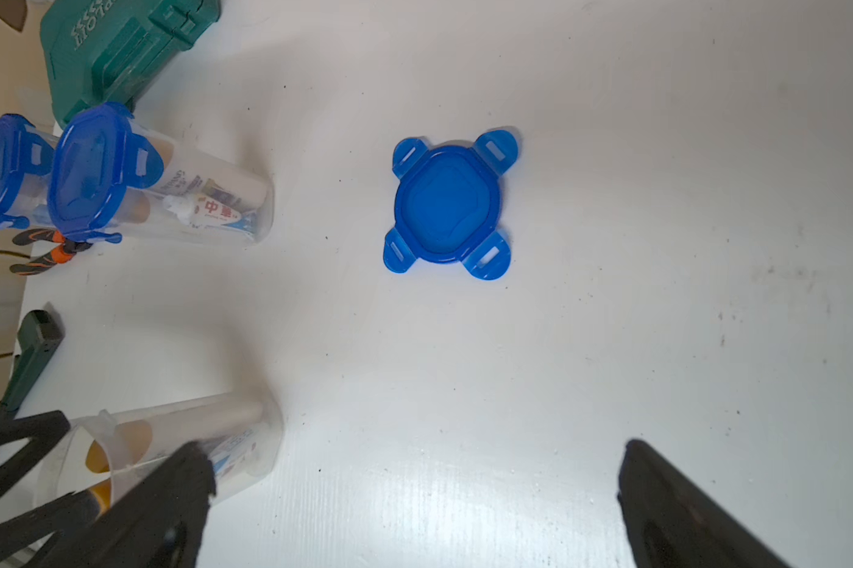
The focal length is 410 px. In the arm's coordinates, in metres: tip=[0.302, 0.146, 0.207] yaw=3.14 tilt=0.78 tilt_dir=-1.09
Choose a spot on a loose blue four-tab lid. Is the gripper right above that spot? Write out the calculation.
Loose blue four-tab lid: pixel (448, 205)
Going straight down, the gripper lands at: (535, 377)
Error right in the picture ≈ -0.055 m
Error up in the picture ≈ 0.115 m
Picture right, in the arm's axes = (cos(yaw), sin(yaw)) = (cos(3.14), sin(3.14)) = (-1.000, 0.002)
Picture up, in the arm's axes = (-sin(yaw), cos(yaw)) = (-0.002, -1.000)
Move = error right * picture right + error up * picture up = -0.055 * (-1.000, 0.002) + 0.115 * (-0.002, -1.000) = (0.055, -0.115) m
New position = tip + move = (0.302, 0.146) + (0.055, -0.115) = (0.357, 0.031) m
Distance to move = sqrt(0.055^2 + (-0.115)^2) = 0.127 m
Lined up (within 0.02 m)? 0.127 >= 0.02, so no
